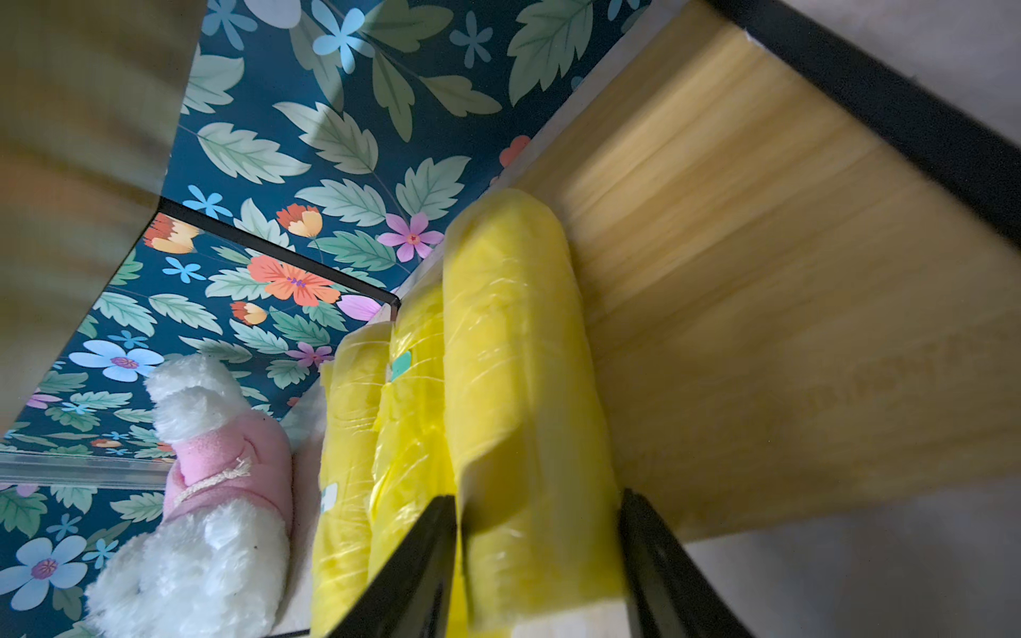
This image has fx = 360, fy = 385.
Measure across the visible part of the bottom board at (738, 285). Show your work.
Real size ~ 20.0 cm
Opposite edges: (572, 123), (943, 485)
Apparent size = sqrt((943 - 572)**2 + (485 - 123)**2) = 518 px
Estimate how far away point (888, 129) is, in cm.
9.9
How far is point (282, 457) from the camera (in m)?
0.374
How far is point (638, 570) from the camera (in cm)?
7.6
